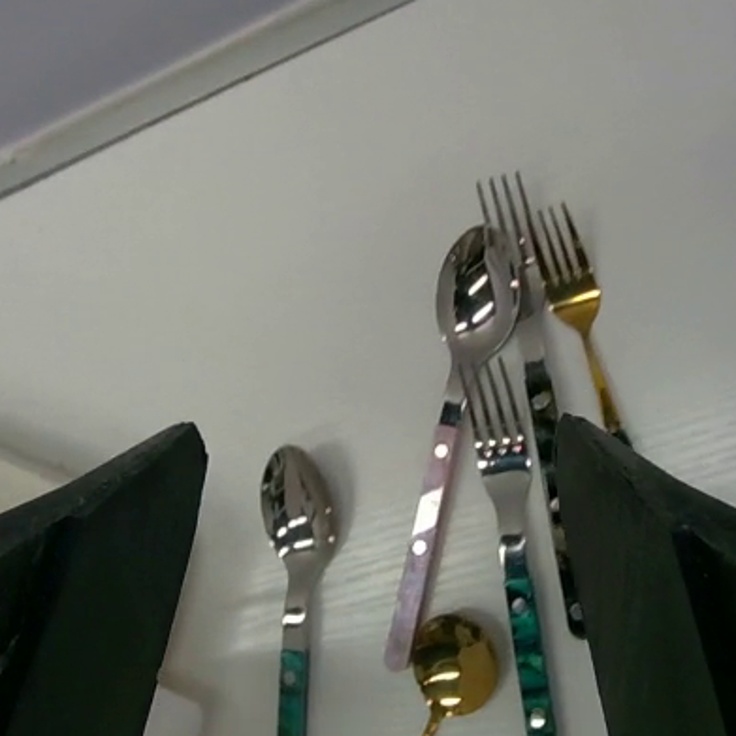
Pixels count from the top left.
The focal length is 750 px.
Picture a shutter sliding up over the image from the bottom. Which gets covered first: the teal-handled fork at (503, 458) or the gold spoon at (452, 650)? the gold spoon
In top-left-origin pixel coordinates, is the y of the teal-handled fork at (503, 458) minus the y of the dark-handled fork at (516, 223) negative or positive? positive
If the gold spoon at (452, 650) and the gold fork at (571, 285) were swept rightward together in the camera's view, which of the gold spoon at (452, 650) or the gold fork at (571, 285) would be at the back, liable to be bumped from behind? the gold spoon
